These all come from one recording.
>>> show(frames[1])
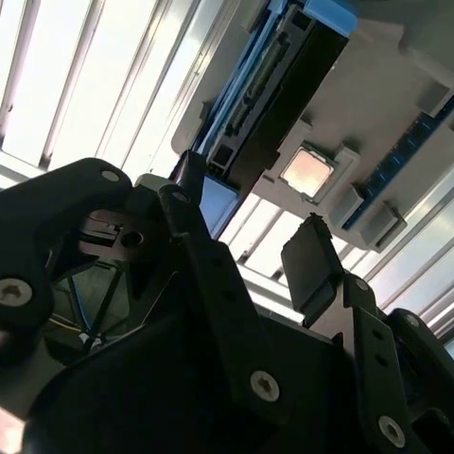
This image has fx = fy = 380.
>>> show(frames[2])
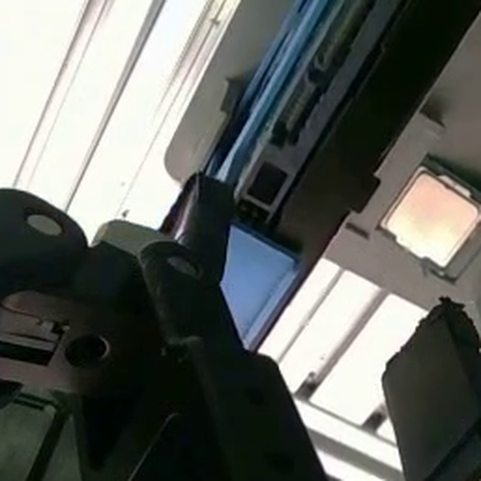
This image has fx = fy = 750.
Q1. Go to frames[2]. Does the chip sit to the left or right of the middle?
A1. Right.

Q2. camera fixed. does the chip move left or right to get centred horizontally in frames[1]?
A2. Left.

